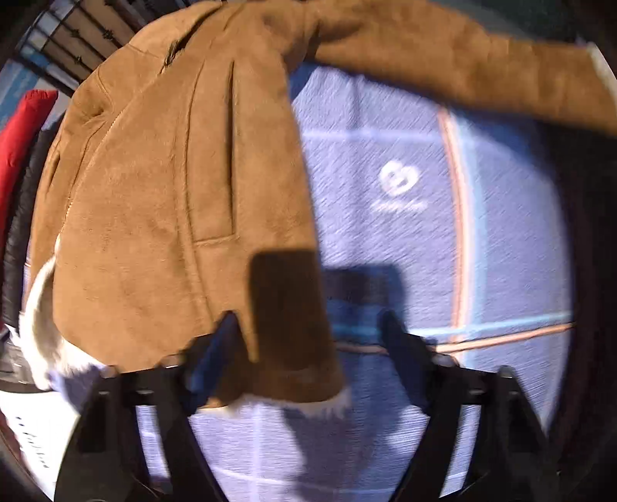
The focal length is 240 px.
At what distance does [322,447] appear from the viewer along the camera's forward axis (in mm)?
128

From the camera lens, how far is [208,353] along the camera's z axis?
0.076 m

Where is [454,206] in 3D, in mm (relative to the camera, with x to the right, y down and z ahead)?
(101, -30, 142)

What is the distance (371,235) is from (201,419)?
200mm

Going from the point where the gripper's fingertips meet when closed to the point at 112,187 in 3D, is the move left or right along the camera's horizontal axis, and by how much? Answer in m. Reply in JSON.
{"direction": "left", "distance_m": 0.182}

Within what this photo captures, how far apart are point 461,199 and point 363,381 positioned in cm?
14.3

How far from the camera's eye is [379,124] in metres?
0.156

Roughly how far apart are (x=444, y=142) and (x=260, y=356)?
19.9 centimetres

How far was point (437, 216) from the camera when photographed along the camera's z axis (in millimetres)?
143

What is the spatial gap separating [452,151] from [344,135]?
0.086 m

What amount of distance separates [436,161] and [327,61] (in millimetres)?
133

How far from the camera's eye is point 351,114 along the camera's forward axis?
0.160 m

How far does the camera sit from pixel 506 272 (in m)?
0.130

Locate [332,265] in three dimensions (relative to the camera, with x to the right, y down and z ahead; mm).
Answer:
(15, 10, 150)

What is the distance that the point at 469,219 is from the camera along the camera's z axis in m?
0.139

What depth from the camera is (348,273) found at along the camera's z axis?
0.487 ft

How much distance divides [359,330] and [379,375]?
3.5 centimetres

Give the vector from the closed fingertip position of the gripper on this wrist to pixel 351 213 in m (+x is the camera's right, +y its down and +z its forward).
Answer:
(0.026, -0.059, 0.022)

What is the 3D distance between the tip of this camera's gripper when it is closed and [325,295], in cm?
2.3

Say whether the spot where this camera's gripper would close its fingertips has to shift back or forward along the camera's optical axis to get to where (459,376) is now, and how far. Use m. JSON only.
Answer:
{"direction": "back", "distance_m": 0.071}

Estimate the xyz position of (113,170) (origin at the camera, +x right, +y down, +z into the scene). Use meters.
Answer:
(-0.182, -0.073, 0.154)

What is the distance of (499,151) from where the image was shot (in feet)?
0.455
